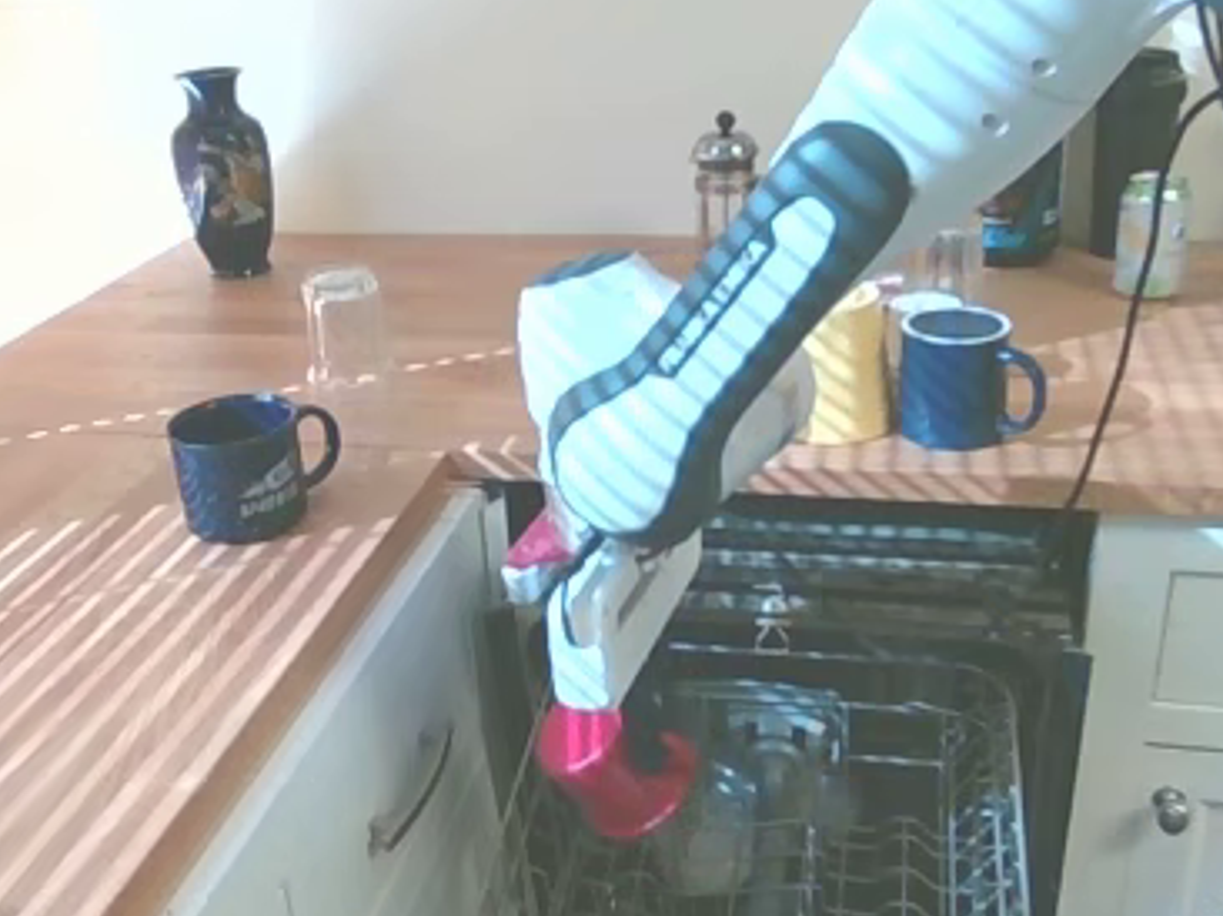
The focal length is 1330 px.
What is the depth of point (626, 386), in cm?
67.3
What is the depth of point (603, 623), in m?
0.792
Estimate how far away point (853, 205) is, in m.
0.593
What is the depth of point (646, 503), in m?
0.679
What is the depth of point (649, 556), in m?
0.843
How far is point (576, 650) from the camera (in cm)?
79.3
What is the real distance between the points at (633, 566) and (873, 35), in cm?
36.8
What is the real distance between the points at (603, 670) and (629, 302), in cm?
21.9
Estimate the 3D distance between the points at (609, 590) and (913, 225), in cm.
30.4
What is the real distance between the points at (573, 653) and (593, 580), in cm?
4.6
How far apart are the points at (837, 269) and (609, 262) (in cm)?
21.0
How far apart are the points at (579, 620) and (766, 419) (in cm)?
16.7
